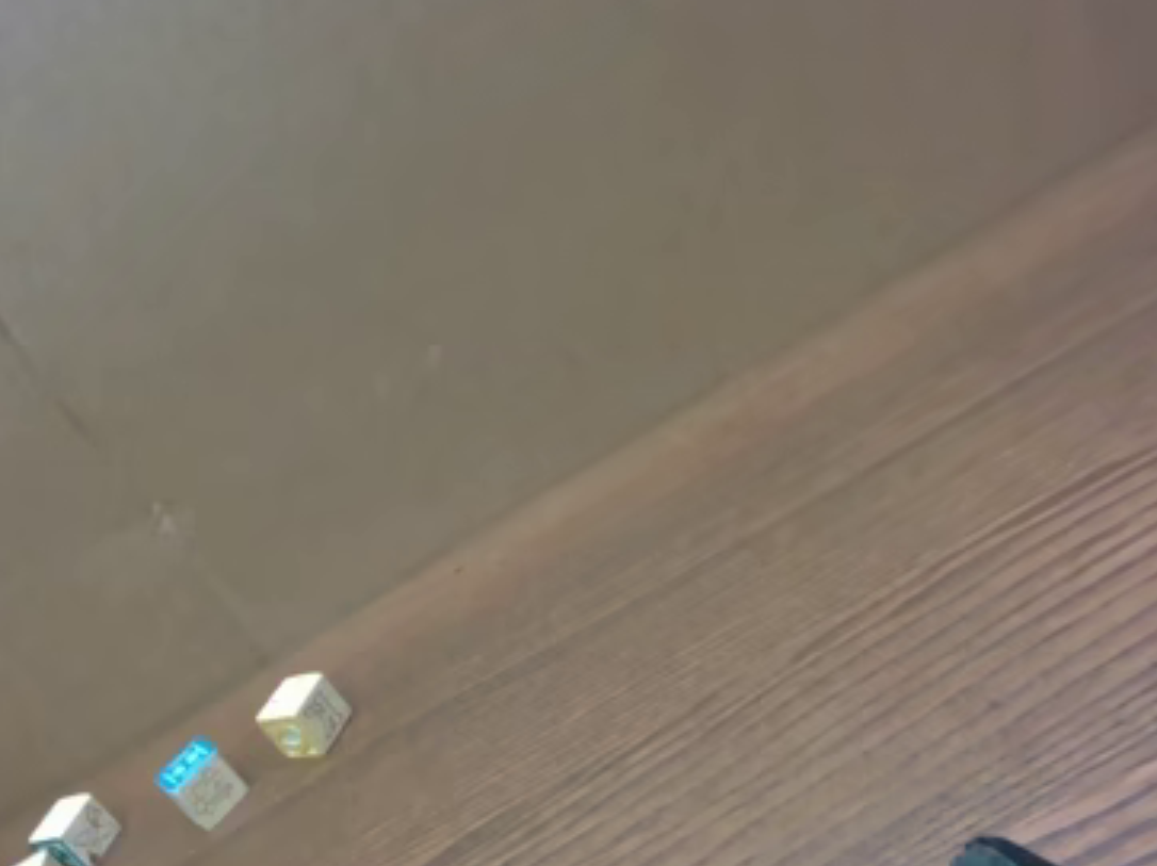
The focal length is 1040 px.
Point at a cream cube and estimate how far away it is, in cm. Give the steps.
Position in the image: (308, 714)
Opposite edges: (277, 743), (332, 688)
Span in the image = sqrt((332 - 277)^2 + (743 - 688)^2) = 78 px
Physical span: about 3.9 cm
Depth = focal length * physical span / span in the image = 1040 * 3.9 / 78 = 52.0 cm
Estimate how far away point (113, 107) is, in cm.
54.4
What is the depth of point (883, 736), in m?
0.332
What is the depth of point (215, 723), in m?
0.632
